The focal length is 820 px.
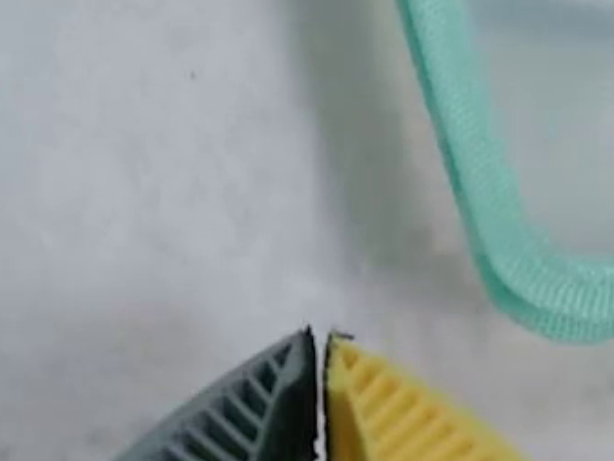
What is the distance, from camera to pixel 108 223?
19.4cm

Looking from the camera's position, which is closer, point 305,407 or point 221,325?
point 305,407

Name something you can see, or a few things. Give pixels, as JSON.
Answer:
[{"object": "pouch", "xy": [521, 274]}]

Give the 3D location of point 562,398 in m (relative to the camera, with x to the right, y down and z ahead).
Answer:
(0.053, 0.035, 0.167)

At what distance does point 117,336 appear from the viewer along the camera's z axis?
0.614 ft

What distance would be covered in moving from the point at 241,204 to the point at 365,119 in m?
0.035

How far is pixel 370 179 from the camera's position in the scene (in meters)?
0.185

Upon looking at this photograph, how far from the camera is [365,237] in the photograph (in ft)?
0.598

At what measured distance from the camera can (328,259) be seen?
18.3 cm

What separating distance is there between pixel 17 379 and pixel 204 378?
42mm

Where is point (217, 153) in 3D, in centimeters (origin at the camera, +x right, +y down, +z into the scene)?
(-2.1, -1.8, 19.4)

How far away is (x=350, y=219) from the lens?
0.184 m

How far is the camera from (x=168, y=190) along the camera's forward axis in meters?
0.194

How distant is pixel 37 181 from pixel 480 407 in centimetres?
11.4

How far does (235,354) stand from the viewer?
0.595ft

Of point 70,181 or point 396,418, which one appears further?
point 70,181

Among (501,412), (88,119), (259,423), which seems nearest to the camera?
(259,423)

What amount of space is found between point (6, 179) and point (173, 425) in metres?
0.113
